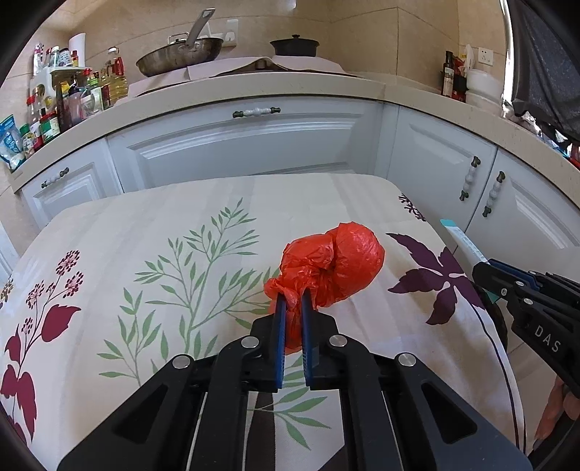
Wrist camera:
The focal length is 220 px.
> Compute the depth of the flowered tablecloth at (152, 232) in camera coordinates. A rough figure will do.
241 mm
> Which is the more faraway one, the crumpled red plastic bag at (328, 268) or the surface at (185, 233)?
The surface at (185, 233)
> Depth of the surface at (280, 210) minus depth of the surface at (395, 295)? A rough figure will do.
98 mm
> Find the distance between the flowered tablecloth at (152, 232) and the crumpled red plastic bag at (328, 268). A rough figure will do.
230 mm
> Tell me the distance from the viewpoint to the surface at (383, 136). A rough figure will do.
638 mm
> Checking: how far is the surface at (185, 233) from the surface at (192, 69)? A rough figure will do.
543 mm
